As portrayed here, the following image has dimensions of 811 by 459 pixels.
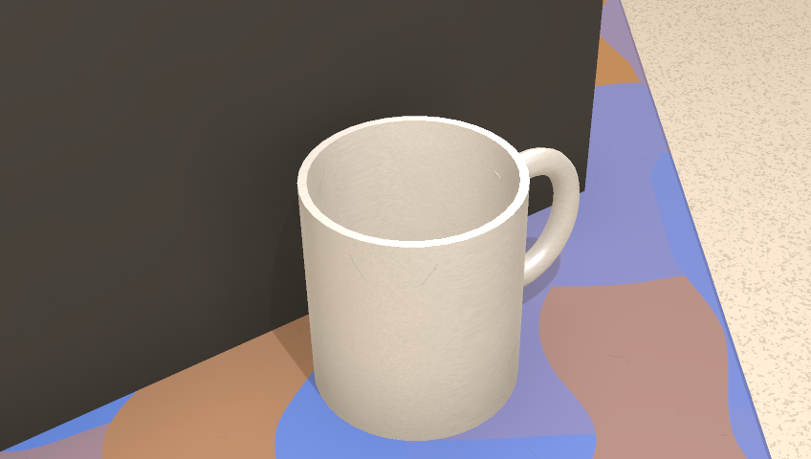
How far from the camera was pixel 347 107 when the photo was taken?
1.332 ft

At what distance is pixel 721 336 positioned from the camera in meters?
0.434

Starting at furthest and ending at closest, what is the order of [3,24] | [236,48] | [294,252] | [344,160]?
[294,252] → [344,160] → [236,48] → [3,24]

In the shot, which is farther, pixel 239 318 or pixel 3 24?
pixel 239 318

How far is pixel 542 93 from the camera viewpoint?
46.3cm

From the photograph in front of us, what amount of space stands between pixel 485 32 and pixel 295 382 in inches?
5.89

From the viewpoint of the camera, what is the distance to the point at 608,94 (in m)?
0.582

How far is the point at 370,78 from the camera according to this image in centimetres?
40.6

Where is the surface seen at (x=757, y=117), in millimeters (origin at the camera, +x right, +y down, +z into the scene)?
(590, -188, 1889)

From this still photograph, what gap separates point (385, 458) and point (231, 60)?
0.472ft

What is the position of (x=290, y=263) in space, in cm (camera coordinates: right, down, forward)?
(-4.4, 1.3, 42.8)

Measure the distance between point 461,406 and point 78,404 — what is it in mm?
136

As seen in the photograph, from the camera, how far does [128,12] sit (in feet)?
1.108

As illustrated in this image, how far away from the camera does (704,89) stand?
1.966m

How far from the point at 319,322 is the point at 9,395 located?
0.108 metres

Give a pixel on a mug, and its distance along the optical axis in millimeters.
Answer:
[428, 300], 355 millimeters

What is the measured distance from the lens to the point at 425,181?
0.416 meters

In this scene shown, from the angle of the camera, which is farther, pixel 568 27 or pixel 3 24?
pixel 568 27
